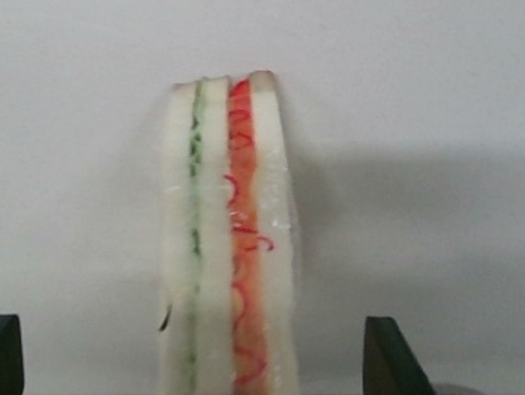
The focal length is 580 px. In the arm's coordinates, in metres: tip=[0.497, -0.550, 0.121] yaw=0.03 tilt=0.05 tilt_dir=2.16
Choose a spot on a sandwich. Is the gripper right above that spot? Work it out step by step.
Sandwich: at (227, 266)
Spot straight below the gripper: (211, 264)
Offset right in the image ≈ 0.006 m
Offset up in the image ≈ -0.001 m
Image right, in the arm's axes = (cos(yaw), sin(yaw)) = (cos(0.03), sin(0.03)) = (1.000, 0.030)
Image up, in the arm's axes = (-sin(yaw), cos(yaw)) = (-0.030, 1.000)
Move = offset right × image right + offset up × image up = 0.006 × (1.000, 0.030) + (-0.001) × (-0.030, 1.000) = (0.006, -0.001) m
Goal = tip + move = (0.497, -0.550) + (0.006, -0.001) = (0.503, -0.551) m
Length of the move = √(0.006² + (-0.001)²) = 0.006 m
Lined up (within 0.02 m)? 0.006 < 0.02, so yes
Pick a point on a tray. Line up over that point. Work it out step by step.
Tray: at (477, 41)
Spot straight below the gripper: (211, 264)
Offset right in the image ≈ 0.118 m
Offset up in the image ≈ 0.083 m
Image right, in the arm's axes = (cos(yaw), sin(yaw)) = (cos(0.03), sin(0.03)) = (1.000, 0.030)
Image up, in the arm's axes = (-sin(yaw), cos(yaw)) = (-0.030, 1.000)
Move = offset right × image right + offset up × image up = 0.118 × (1.000, 0.030) + 0.083 × (-0.030, 1.000) = (0.116, 0.087) m
Goal = tip + move = (0.497, -0.550) + (0.116, 0.087) = (0.613, -0.463) m
Length of the move = √(0.116² + 0.087²) = 0.145 m
Already lined up (within 0.02 m)? 0.145 ≥ 0.02, so no
